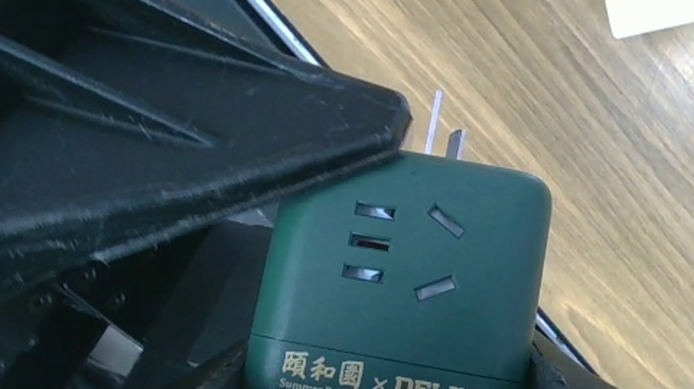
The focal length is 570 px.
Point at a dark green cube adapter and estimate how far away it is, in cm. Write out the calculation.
Position in the image: (396, 323)
Edges: (264, 272), (534, 317)
Apparent size = √((534 - 264)² + (317 - 272)²) = 274 px
Physical size ≈ 5.5 cm
Distance = focal length × physical size / apparent size = 570 × 5.5 / 274 = 11.4 cm
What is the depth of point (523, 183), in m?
0.116
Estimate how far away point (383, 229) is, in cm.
11.3
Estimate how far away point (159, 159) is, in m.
0.104
